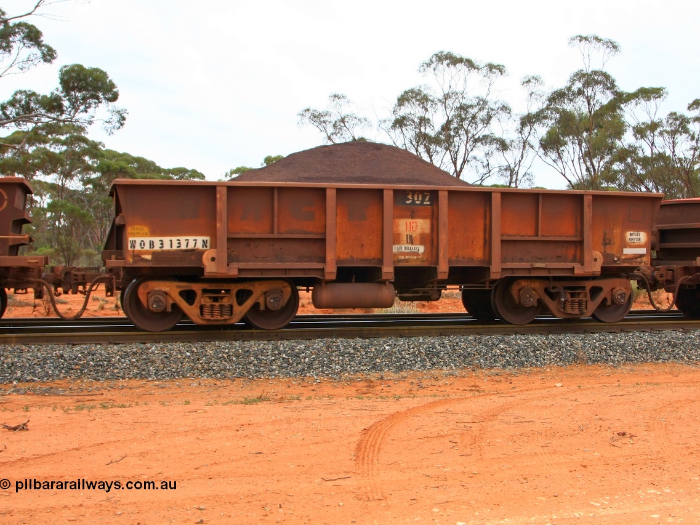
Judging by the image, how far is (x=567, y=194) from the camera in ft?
32.3

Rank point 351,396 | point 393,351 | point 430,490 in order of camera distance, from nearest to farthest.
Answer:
point 430,490 → point 351,396 → point 393,351

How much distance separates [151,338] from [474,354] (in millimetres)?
4435

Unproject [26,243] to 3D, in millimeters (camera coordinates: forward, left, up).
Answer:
(9177, 4707, 278)

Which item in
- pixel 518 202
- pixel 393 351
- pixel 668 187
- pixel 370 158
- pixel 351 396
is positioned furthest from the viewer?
pixel 668 187

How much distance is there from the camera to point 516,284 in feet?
32.6

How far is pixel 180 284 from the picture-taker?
8.96 m

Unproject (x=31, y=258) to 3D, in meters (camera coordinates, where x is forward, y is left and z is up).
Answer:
(8.95, 4.52, 0.06)

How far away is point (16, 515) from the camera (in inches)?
141

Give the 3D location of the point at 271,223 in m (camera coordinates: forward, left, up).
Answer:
(9.11, 1.14, 0.56)

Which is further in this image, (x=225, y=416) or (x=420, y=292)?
(x=420, y=292)

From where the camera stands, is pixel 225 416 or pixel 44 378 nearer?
pixel 225 416

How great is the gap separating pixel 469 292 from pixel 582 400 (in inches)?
203

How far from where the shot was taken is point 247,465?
14.2 feet

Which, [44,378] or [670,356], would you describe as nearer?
[44,378]

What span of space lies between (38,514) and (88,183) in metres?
41.3

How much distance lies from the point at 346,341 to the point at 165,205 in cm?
318

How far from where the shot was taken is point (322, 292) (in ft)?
30.7

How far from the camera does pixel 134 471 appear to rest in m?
4.19

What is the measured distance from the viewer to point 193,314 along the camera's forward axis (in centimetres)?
896

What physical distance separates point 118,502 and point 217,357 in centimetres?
406

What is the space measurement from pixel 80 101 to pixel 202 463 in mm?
26201

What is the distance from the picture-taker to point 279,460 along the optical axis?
443cm
